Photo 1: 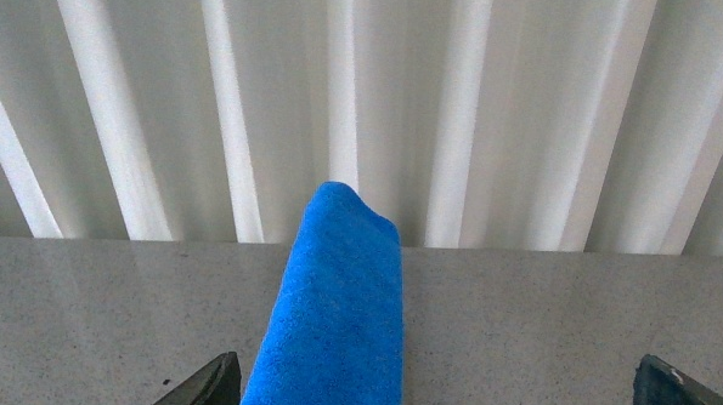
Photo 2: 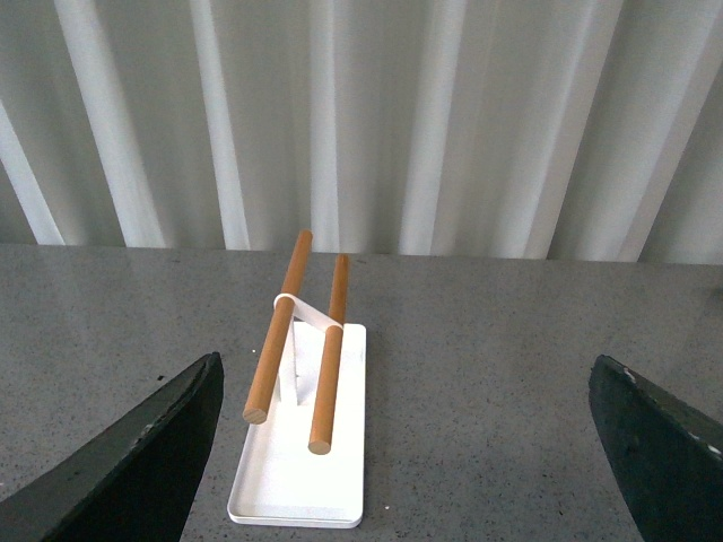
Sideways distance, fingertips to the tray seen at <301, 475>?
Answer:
left: 5.9 cm
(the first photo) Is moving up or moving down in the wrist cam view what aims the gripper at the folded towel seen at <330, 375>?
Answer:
down
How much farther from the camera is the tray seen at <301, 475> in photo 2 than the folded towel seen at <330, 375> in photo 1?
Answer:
5.7 cm
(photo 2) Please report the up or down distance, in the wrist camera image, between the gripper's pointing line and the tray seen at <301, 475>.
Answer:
down: 26.2 cm
